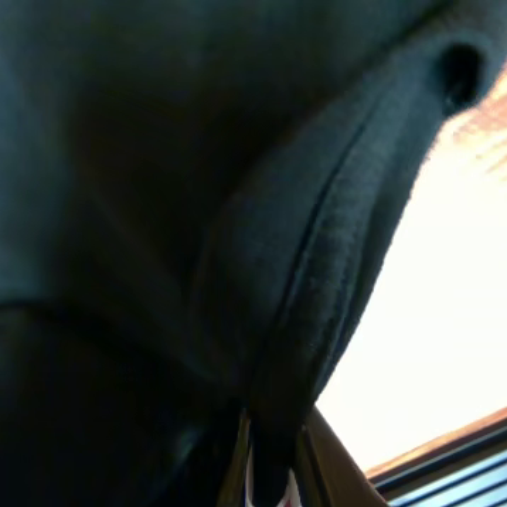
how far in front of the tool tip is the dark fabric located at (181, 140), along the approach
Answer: 10.5 cm
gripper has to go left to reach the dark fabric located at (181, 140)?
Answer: yes
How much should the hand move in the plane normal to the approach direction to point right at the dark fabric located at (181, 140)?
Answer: 3.4 cm to the left; 3.5 cm up
